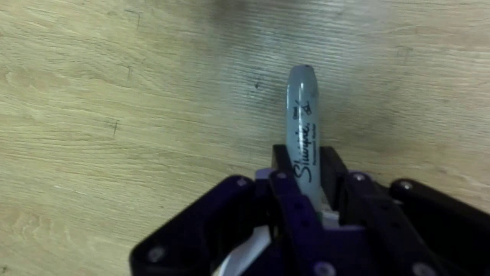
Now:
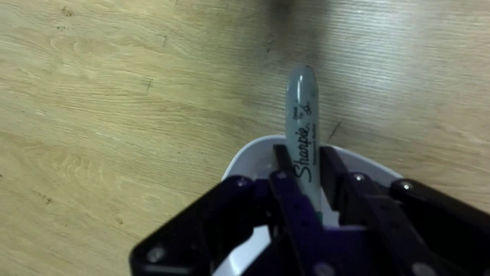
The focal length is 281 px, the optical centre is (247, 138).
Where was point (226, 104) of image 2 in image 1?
[213, 149]
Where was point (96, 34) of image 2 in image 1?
[36, 62]
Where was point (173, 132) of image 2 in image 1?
[153, 183]
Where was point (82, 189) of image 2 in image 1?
[46, 253]
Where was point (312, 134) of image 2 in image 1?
moved
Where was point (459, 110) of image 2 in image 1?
[464, 154]
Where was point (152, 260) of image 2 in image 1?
on the gripper
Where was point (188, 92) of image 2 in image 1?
[166, 136]
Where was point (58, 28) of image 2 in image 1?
out of view
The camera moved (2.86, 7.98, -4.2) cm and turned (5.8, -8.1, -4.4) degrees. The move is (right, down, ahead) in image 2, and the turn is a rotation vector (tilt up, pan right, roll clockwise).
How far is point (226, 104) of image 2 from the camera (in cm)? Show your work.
In image 1: (213, 149)
Lens distortion: small
With the camera's turn undone = (213, 149) rotated by (-5.8, 8.1, 4.4) degrees = (251, 176)
Shift in y = 176 - 104 = 72 px
Pixels from centre = 176 - 138 = 38 px
Depth = (focal length * move down - pixels from centre * move ahead) / shift = (281 * 7.98 - 38 * (-4.2)) / 72 = (2242.38 - (-159.6)) / 72 = 2401.98 / 72 = 33.4 cm
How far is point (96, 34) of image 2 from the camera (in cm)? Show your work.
In image 1: (36, 62)
Lens distortion: small
With the camera's turn undone = (36, 62) rotated by (-5.8, 8.1, 4.4) degrees = (101, 84)
Shift in y = 84 - 34 = 50 px
Pixels from centre = 84 - 138 = -54 px
Depth = (focal length * move down - pixels from centre * move ahead) / shift = (281 * 7.98 - (-54) * (-4.2)) / 50 = (2242.38 - 226.8) / 50 = 2015.58 / 50 = 40.3 cm
